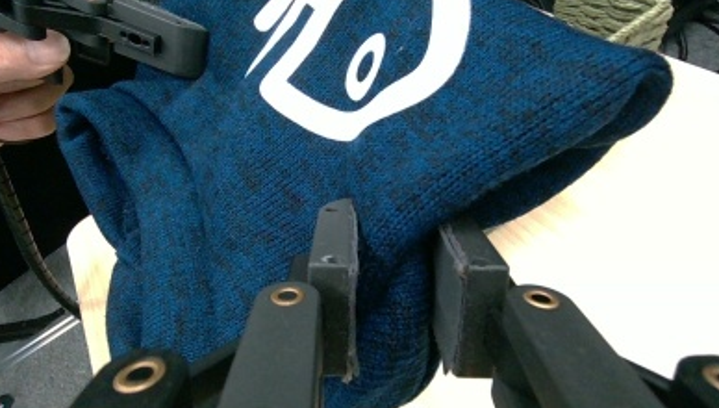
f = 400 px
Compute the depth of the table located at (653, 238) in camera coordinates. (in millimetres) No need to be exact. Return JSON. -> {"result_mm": 300}
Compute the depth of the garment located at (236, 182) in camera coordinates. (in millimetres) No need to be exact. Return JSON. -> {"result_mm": 139}
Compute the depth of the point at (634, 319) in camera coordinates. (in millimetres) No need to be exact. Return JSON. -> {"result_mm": 272}
